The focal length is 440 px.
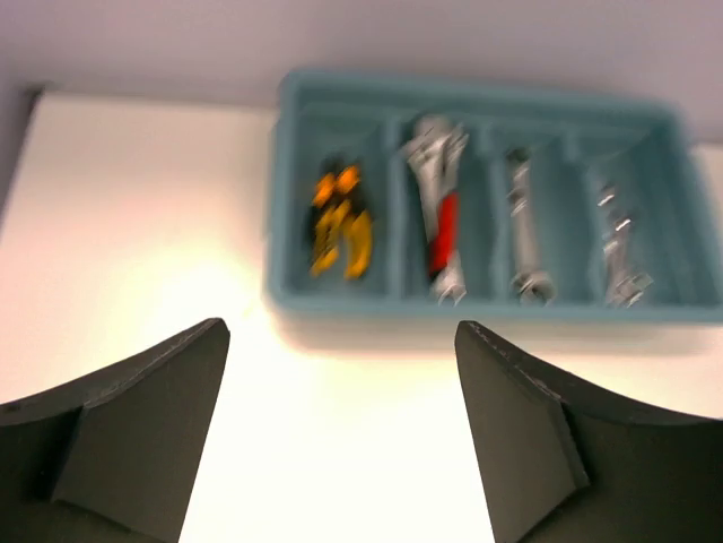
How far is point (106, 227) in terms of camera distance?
521 mm

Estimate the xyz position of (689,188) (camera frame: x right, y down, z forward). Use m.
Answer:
(0.401, -0.109, 0.526)

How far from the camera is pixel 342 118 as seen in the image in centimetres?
56.0

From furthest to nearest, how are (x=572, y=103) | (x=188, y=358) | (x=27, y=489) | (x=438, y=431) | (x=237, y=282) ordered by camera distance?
(x=572, y=103)
(x=237, y=282)
(x=438, y=431)
(x=188, y=358)
(x=27, y=489)

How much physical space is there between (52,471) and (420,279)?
0.480m

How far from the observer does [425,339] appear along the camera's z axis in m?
0.517

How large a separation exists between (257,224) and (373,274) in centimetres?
15.6

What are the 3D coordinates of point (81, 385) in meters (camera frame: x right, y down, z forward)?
(-0.055, 0.021, 0.088)

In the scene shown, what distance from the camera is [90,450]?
7.5cm

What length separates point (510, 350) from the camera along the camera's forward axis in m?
0.111

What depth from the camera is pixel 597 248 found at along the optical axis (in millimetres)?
511

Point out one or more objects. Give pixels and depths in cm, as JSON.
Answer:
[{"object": "tray", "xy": [452, 310], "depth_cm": 43.6}]

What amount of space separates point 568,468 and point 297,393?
432 millimetres

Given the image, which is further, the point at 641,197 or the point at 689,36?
the point at 641,197

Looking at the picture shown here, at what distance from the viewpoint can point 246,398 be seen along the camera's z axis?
47.4 centimetres

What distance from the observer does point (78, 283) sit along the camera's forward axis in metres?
0.496

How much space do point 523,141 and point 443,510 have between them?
475mm

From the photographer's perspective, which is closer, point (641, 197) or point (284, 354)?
point (284, 354)
